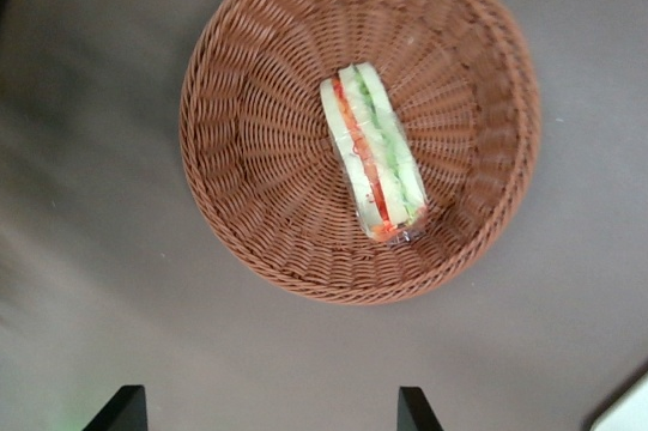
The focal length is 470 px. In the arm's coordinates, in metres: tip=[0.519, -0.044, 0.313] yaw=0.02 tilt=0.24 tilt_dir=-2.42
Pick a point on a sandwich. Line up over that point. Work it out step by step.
Sandwich: at (375, 152)
Going straight down, the gripper lands at: (351, 205)
Gap right in the picture ≈ 0.024 m
Gap up in the picture ≈ 0.060 m
Picture right, in the arm's axes = (cos(yaw), sin(yaw)) = (cos(0.02), sin(0.02)) = (1.000, 0.020)
Picture up, in the arm's axes = (-sin(yaw), cos(yaw)) = (-0.020, 1.000)
Move = gap right × picture right + gap up × picture up = 0.024 × (1.000, 0.020) + 0.060 × (-0.020, 1.000) = (0.023, 0.060) m
Target = tip + move = (0.519, -0.044) + (0.023, 0.060) = (0.542, 0.016) m
Distance to move = √(0.023² + 0.060²) = 0.064 m
Lined up to begin with (within 0.02 m)? 0.064 ≥ 0.02, so no
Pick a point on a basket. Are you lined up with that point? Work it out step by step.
Basket: at (272, 145)
Going straight down, the gripper lands at: (351, 205)
Gap right in the picture ≈ -0.074 m
Gap up in the picture ≈ 0.055 m
Picture right, in the arm's axes = (cos(yaw), sin(yaw)) = (cos(0.02), sin(0.02)) = (1.000, 0.020)
Picture up, in the arm's axes = (-sin(yaw), cos(yaw)) = (-0.020, 1.000)
Move = gap right × picture right + gap up × picture up = -0.074 × (1.000, 0.020) + 0.055 × (-0.020, 1.000) = (-0.075, 0.054) m
Target = tip + move = (0.519, -0.044) + (-0.075, 0.054) = (0.444, 0.010) m
Distance to move = √((-0.075)² + 0.054²) = 0.092 m
Lined up (within 0.02 m)? 0.092 ≥ 0.02, so no
